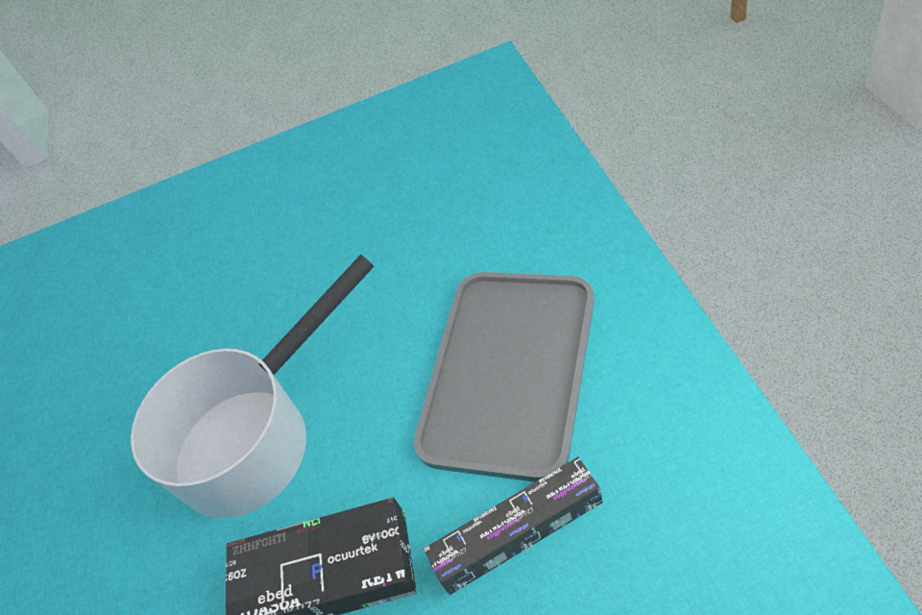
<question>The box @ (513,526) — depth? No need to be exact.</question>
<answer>about 76 centimeters</answer>
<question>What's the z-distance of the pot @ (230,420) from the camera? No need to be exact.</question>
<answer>about 96 centimeters</answer>
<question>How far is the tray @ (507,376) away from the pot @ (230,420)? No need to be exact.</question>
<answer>about 35 centimeters</answer>
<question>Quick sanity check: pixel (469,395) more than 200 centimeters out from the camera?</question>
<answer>nope</answer>
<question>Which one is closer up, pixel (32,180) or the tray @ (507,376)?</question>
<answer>the tray @ (507,376)</answer>
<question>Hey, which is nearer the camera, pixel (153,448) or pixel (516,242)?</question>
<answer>pixel (153,448)</answer>
